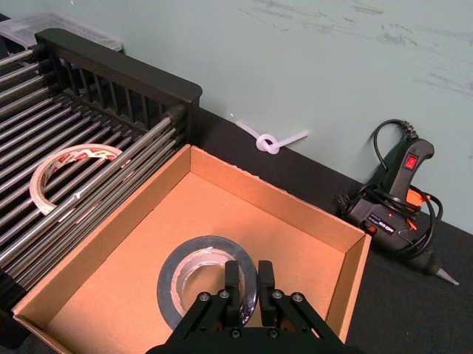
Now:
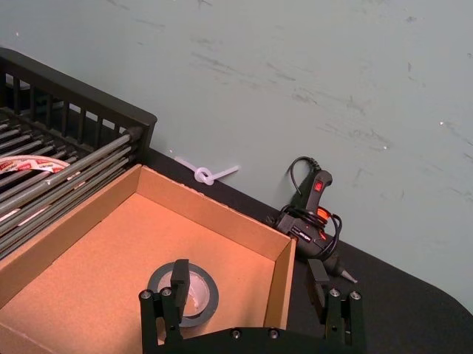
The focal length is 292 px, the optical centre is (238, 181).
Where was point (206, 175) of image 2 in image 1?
[270, 143]
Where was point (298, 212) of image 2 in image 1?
[378, 197]
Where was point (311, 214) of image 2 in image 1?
[396, 201]
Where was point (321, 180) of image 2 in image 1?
[417, 153]
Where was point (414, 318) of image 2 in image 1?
out of view
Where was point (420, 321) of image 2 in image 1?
out of view
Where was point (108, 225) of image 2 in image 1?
[160, 213]
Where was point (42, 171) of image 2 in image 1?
[98, 158]
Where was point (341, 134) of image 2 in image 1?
[453, 87]
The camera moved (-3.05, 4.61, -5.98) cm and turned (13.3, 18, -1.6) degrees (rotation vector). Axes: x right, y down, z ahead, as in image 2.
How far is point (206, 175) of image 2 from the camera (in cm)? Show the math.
In image 1: (270, 143)
Lens distortion: small
Corrected for the turn = (270, 143) rotated by (-13.3, -18, 1.6) degrees = (177, 211)
Parallax in y = 211 − 175 = 36 px
Pixels from centre = 211 − 181 = 30 px
Depth = (focal length × move down − pixels from centre × move ahead) / parallax = (292 × 4.61 − 30 × (-5.98)) / 36 = (1346.12 − (-179.4)) / 36 = 1525.52 / 36 = 42.4 cm
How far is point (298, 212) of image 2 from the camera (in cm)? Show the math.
In image 1: (378, 197)
Lens distortion: small
Corrected for the turn = (378, 197) rotated by (-13.3, -18, 1.6) degrees = (279, 265)
Parallax in y = 265 − 212 = 53 px
Pixels from centre = 265 − 181 = 84 px
Depth = (focal length × move down − pixels from centre × move ahead) / parallax = (292 × 4.61 − 84 × (-5.98)) / 53 = (1346.12 − (-502.32)) / 53 = 1848.44 / 53 = 34.9 cm
